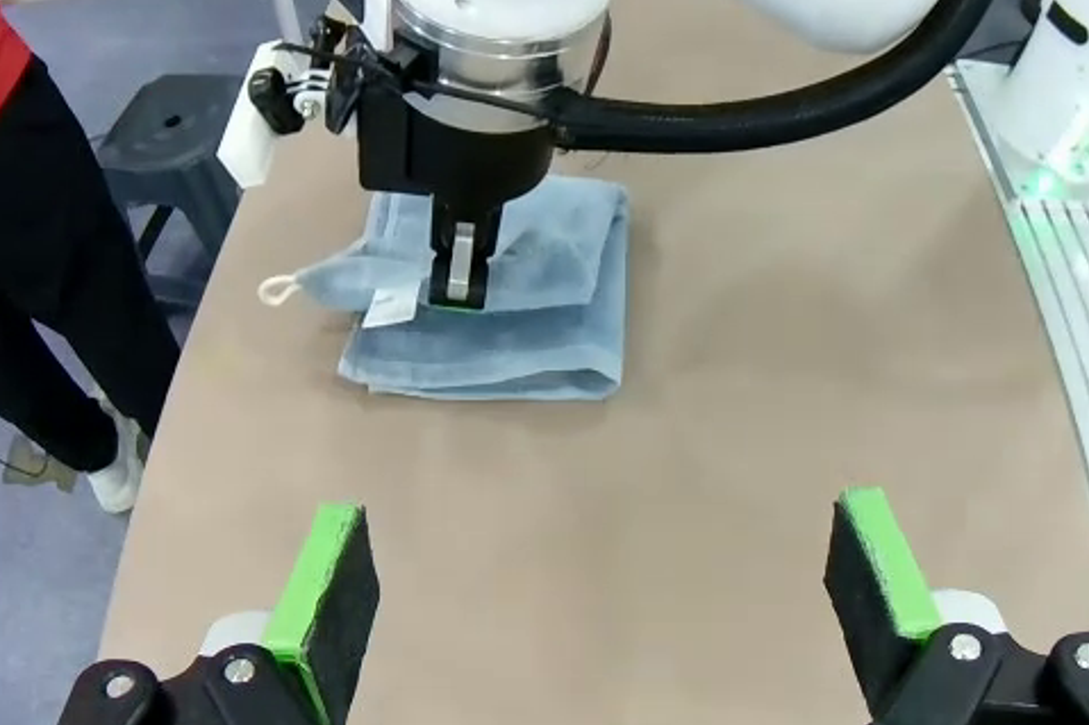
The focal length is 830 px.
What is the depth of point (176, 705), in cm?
8.9
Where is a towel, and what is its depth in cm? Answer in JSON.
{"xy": [544, 339], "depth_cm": 51.3}
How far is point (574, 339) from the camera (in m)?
0.511
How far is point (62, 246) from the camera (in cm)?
79.9
